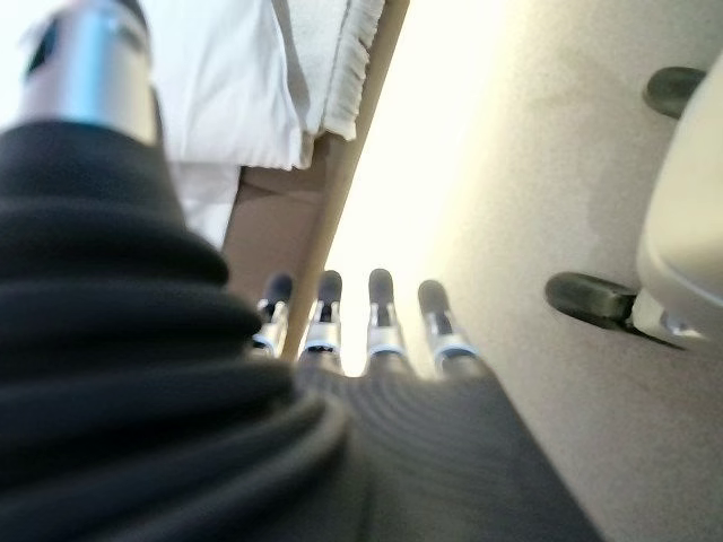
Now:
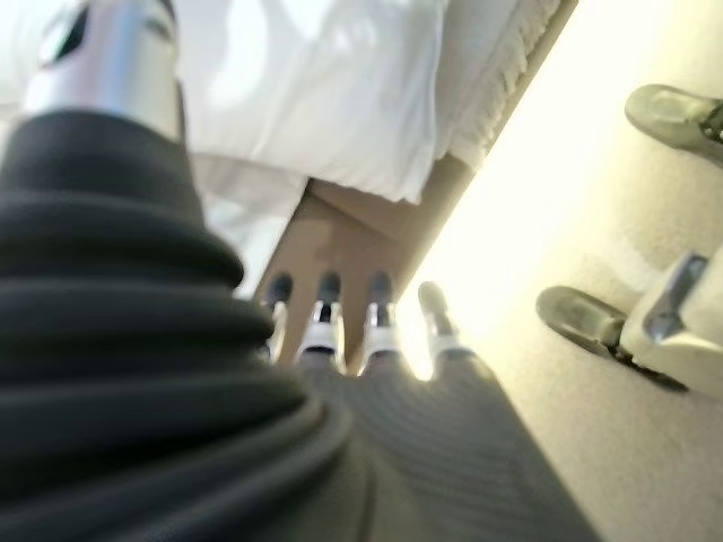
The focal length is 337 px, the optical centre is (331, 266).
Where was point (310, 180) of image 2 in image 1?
[241, 171]
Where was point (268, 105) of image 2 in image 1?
[186, 124]
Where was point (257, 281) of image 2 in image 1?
hidden
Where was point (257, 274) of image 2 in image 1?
hidden
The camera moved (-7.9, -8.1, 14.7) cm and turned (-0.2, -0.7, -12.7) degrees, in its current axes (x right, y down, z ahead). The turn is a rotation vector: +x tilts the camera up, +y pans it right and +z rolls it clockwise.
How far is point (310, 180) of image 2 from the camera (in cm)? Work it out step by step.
Match in image 1: (241, 171)
Lens distortion: small
With the camera's turn undone = (241, 171) rotated by (0.2, 0.7, 12.7) degrees = (268, 153)
Parallax in x = 268 - 310 = -42 px
Pixels from centre = 268 - 331 = -63 px
Depth = (focal length * move right - pixels from centre * move ahead) / parallax = (337 * (-7.9) - (-63) * 14.7) / (-42) = (-2662.3 - (-926.1)) / (-42) = -1736.2 / (-42) = 41.3 cm
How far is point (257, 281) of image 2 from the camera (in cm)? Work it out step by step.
Match in image 1: hidden, so can't triangulate
Estimated depth ≈ 44.2 cm
